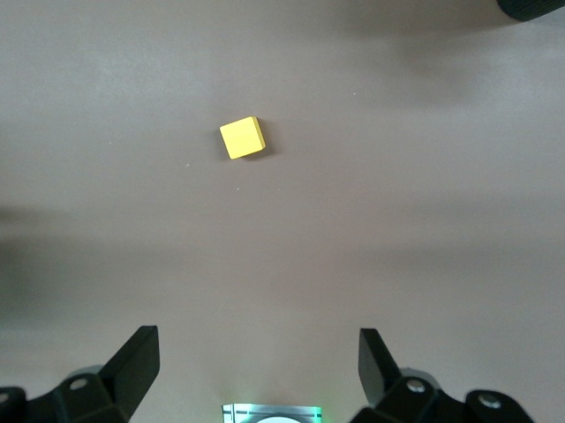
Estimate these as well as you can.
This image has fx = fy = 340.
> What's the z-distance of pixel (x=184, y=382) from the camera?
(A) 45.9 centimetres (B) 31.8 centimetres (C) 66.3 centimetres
(C) 66.3 centimetres
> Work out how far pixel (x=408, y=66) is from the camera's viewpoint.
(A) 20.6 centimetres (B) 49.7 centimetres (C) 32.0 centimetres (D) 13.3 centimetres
(B) 49.7 centimetres
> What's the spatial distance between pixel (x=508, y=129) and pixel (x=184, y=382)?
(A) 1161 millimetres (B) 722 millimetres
(B) 722 millimetres
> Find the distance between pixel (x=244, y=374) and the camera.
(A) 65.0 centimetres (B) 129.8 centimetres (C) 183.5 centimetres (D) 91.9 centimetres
(A) 65.0 centimetres
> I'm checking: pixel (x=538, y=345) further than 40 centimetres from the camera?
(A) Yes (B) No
(A) Yes
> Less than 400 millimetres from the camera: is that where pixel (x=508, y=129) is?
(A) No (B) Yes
(A) No
